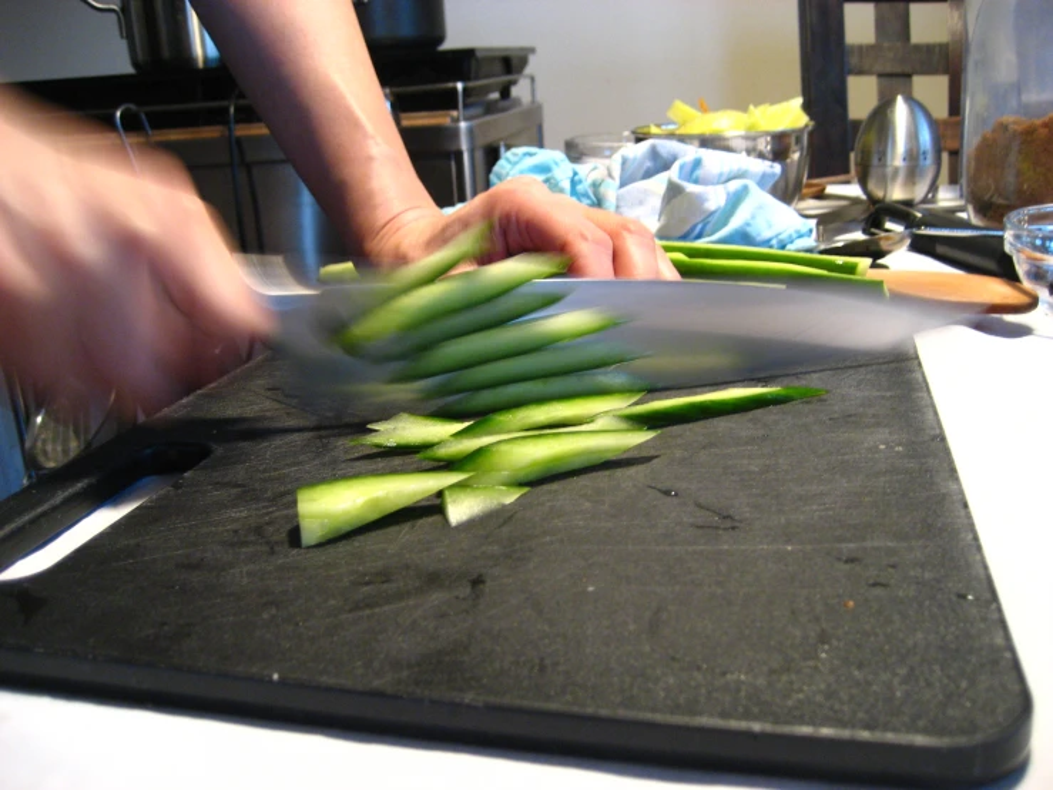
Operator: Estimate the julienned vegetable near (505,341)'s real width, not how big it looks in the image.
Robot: 0.6 in
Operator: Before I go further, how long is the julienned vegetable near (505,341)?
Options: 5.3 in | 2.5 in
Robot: 2.5 in
